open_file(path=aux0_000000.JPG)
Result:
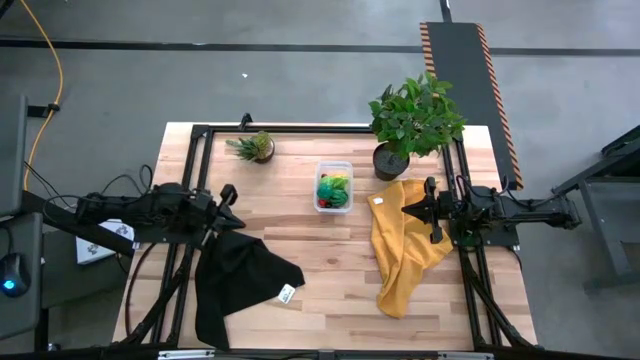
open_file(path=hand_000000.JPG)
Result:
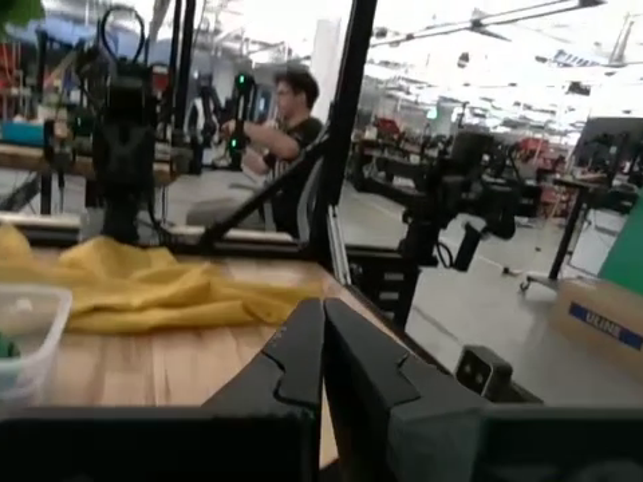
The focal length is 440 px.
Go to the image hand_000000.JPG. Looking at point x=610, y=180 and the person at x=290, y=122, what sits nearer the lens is the person at x=290, y=122.
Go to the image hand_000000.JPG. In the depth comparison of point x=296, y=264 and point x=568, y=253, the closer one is point x=296, y=264.
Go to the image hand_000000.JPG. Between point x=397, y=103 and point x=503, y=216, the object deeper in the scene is point x=397, y=103.
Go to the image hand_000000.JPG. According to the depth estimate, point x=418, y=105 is 498 centimetres from the camera.
